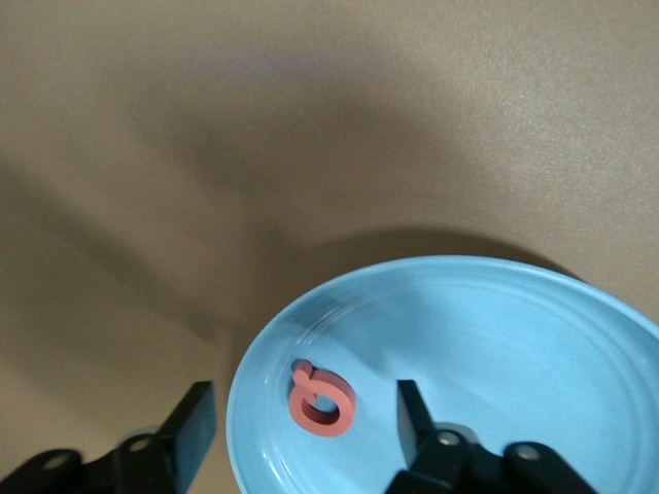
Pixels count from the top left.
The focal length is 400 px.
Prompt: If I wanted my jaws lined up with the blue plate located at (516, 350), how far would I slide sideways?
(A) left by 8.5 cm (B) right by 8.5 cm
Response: (B) right by 8.5 cm

